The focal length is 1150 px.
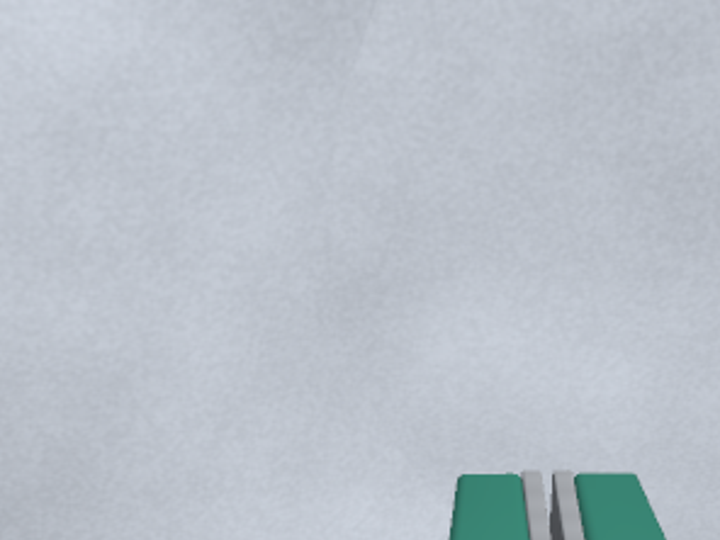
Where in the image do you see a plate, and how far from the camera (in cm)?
[514,195], 11.3 cm

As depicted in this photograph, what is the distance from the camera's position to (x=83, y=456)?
12.0 centimetres

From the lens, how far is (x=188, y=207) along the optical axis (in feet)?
0.356

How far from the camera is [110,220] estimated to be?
0.350ft

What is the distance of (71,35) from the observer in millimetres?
95

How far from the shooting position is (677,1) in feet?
0.334

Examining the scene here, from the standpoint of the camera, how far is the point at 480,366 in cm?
12.5
